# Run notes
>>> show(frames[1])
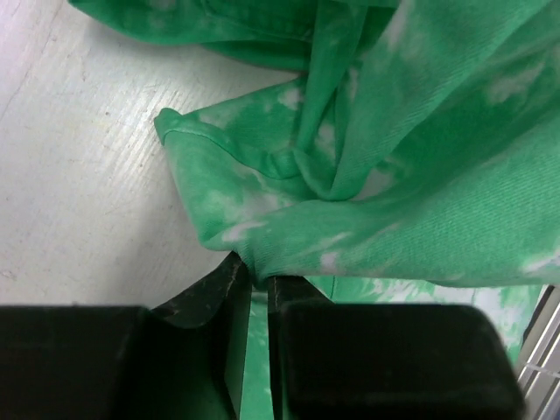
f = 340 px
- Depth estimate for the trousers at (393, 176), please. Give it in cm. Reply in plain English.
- As far as I can tell, the trousers at (393, 176) are 16.1 centimetres from the camera.
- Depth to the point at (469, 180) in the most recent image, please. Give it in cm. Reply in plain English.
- The point at (469, 180) in the most recent image appears at a camera distance of 9.7 centimetres.
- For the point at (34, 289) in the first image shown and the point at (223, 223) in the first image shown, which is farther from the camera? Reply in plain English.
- Of the point at (34, 289) in the first image shown and the point at (223, 223) in the first image shown, the camera is farther from the point at (34, 289) in the first image shown.
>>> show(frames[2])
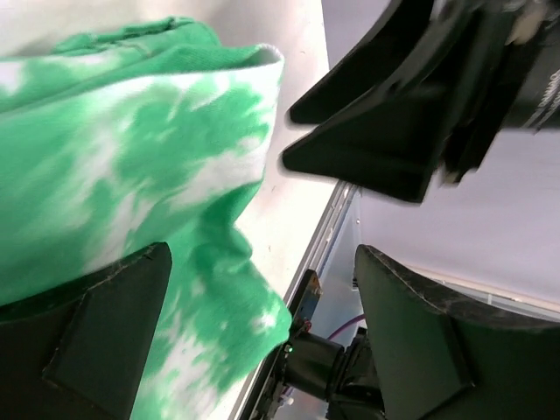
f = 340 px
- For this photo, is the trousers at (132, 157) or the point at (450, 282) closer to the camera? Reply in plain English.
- Comparing how far the trousers at (132, 157) and the point at (450, 282) are from the camera, the nearer is the trousers at (132, 157).
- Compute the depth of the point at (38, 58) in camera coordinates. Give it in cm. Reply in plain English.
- The distance from the camera to the point at (38, 58) is 8.9 centimetres.
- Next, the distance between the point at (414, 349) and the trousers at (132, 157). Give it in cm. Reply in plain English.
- The estimated distance from the trousers at (132, 157) to the point at (414, 349) is 9.9 centimetres.
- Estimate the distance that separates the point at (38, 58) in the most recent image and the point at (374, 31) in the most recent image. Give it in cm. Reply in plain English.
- A string stretched from the point at (38, 58) in the most recent image to the point at (374, 31) in the most recent image would measure 16.2 centimetres.
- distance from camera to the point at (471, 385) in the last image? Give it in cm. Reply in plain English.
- The distance between the lens and the point at (471, 385) in the last image is 6.3 centimetres.
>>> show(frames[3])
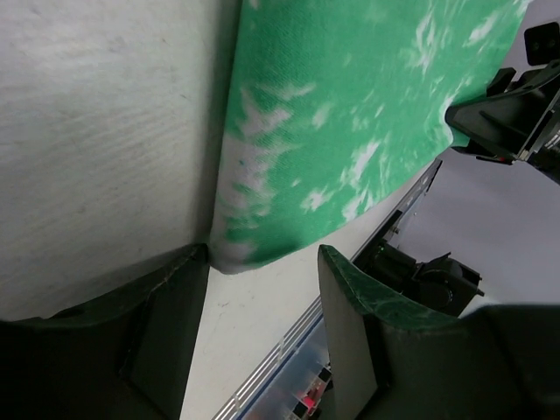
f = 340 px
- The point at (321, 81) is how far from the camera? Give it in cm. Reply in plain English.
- The distance between the camera and the point at (321, 81) comes out to 11.4 centimetres.
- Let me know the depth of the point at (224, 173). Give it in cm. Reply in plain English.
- The camera sees the point at (224, 173) at a depth of 12.4 centimetres.
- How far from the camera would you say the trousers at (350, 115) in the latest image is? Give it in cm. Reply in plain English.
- Looking through the camera, the trousers at (350, 115) in the latest image is about 14.5 centimetres away.
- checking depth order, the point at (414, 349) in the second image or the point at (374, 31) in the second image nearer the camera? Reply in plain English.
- From the camera's viewpoint, the closer of the point at (414, 349) in the second image and the point at (374, 31) in the second image is the point at (414, 349) in the second image.
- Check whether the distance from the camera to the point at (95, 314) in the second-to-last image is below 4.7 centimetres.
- No.
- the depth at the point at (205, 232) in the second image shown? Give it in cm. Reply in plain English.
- The distance from the camera to the point at (205, 232) in the second image shown is 17.1 centimetres.
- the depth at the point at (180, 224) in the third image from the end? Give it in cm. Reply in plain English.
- The point at (180, 224) in the third image from the end appears at a camera distance of 19.6 centimetres.
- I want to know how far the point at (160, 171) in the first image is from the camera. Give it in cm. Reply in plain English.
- The picture puts the point at (160, 171) in the first image at a depth of 18.8 centimetres.
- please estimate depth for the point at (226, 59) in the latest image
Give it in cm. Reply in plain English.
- Relative to the camera, the point at (226, 59) in the latest image sits at a depth of 10.8 centimetres.
